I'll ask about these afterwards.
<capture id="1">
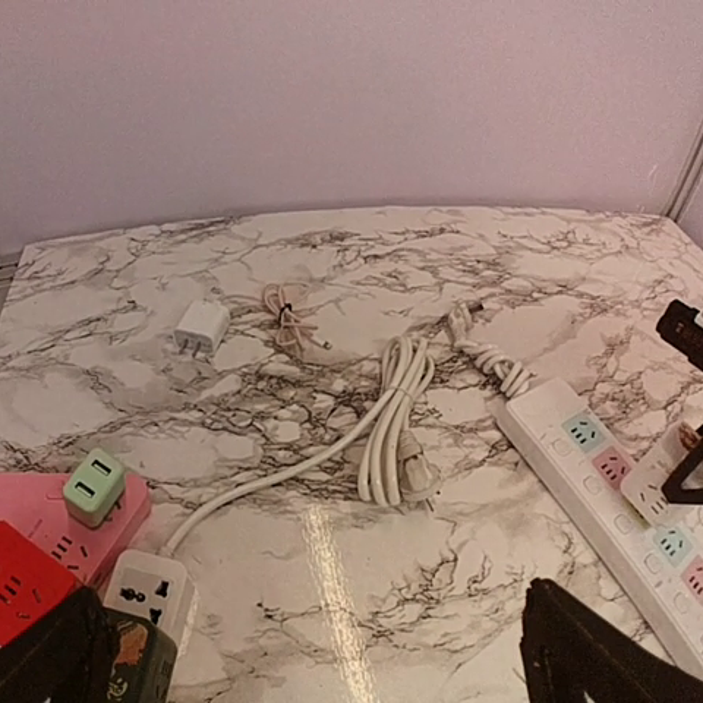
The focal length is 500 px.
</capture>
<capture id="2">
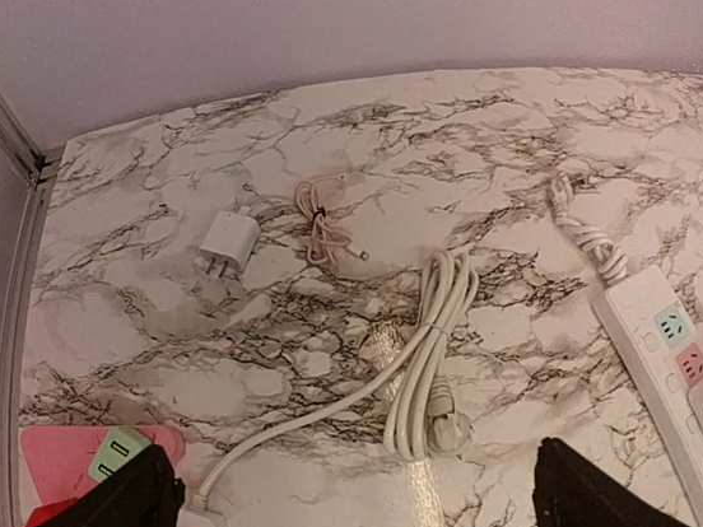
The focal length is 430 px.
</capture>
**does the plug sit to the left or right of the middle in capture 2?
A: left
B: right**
A

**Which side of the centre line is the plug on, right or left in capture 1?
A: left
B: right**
A

